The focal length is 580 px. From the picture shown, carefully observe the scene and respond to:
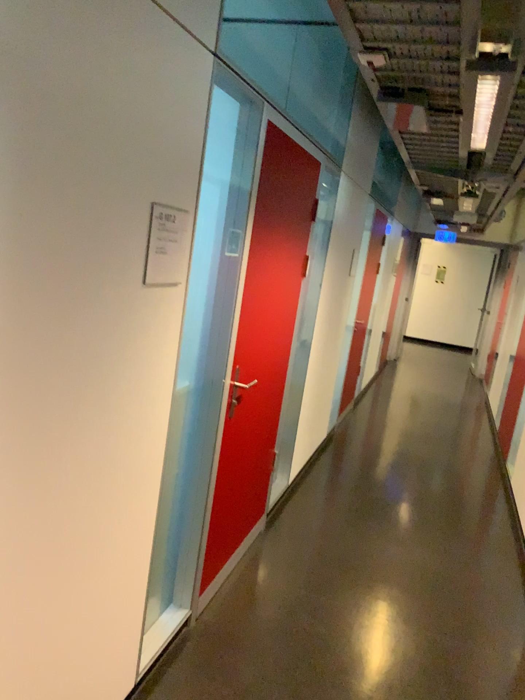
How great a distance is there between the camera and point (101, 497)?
1.56 meters

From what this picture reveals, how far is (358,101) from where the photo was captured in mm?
3840

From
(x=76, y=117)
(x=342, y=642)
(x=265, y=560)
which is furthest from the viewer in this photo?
(x=265, y=560)

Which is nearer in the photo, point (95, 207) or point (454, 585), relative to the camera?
point (95, 207)

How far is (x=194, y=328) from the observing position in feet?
7.39

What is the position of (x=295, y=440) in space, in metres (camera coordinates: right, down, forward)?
(0.23, 0.67, 3.97)

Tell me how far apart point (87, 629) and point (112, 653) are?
0.25 meters

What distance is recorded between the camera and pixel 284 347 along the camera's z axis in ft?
10.3

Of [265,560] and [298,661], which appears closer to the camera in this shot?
[298,661]

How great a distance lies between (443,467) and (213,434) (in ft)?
9.98

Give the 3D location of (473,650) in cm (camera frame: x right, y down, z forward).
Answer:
(94, 138, 260)

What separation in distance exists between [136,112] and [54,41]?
31 cm

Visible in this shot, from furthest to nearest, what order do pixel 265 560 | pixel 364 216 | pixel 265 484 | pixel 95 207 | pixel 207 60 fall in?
pixel 364 216 → pixel 265 484 → pixel 265 560 → pixel 207 60 → pixel 95 207

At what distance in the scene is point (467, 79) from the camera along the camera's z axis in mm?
2055

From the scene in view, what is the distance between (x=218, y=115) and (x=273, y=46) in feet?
5.87

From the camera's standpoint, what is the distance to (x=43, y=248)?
115cm

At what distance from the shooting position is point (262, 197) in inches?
93.0

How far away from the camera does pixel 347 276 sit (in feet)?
15.0

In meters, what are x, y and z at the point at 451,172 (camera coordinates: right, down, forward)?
(1.27, -1.14, 3.90)

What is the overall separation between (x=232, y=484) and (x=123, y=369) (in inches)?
53.1

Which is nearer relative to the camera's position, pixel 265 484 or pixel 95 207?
pixel 95 207

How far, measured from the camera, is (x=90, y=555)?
1.56 m

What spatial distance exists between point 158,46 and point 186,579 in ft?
6.63
